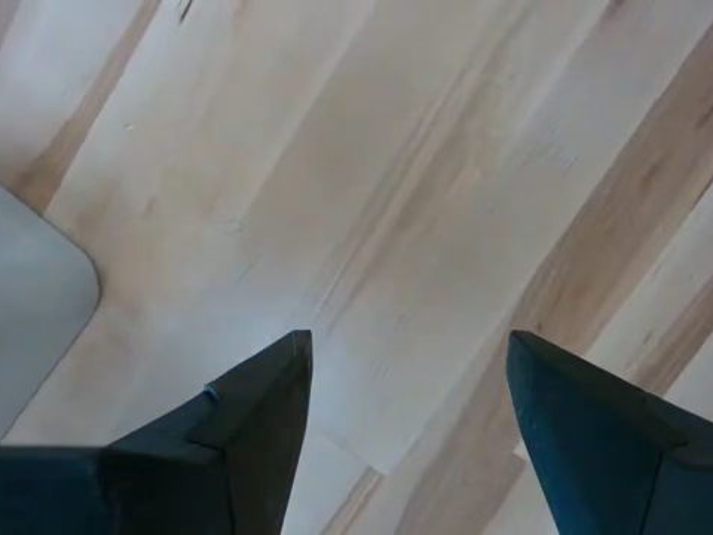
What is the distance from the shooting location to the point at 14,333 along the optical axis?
0.618 ft

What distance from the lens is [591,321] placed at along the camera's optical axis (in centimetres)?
23.4

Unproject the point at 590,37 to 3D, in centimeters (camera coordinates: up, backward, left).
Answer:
(10.8, -22.1, -11.0)

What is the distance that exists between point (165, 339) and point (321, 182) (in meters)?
0.117

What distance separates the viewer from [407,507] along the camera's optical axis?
0.833 feet

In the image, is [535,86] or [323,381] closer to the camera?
[535,86]

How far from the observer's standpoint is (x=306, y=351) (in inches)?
3.84

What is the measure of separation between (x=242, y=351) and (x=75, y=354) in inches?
3.61

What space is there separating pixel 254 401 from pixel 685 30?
25.7 centimetres

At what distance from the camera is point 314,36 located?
0.763 ft

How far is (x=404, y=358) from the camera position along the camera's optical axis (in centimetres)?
24.5

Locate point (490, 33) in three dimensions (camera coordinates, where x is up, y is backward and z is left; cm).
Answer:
(11.0, -22.5, -6.4)

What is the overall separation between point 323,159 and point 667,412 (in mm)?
196

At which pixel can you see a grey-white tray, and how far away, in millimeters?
[43, 268], 214 millimeters

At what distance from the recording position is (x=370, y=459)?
0.253 metres

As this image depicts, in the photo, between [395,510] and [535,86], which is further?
[395,510]

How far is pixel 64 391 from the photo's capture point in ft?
0.864
